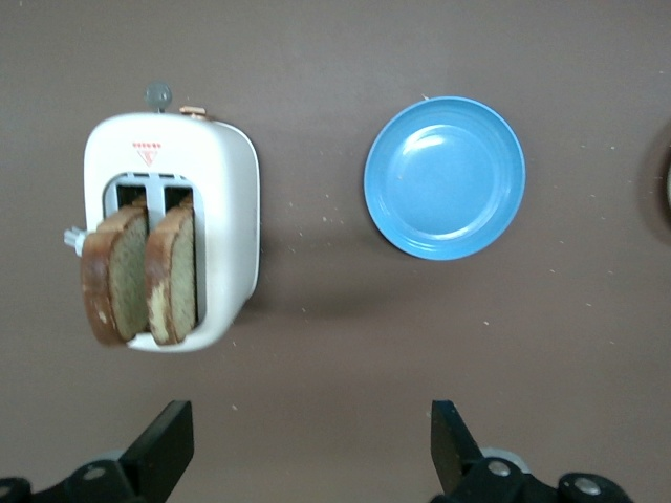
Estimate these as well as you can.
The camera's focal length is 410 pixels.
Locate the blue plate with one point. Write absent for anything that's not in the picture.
(445, 177)

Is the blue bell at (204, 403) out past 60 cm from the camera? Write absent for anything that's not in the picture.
absent

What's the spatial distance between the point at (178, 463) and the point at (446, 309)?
About 47.1 cm

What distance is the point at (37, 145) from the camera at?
About 49.1 cm

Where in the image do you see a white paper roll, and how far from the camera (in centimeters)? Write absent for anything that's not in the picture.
absent

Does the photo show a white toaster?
Yes

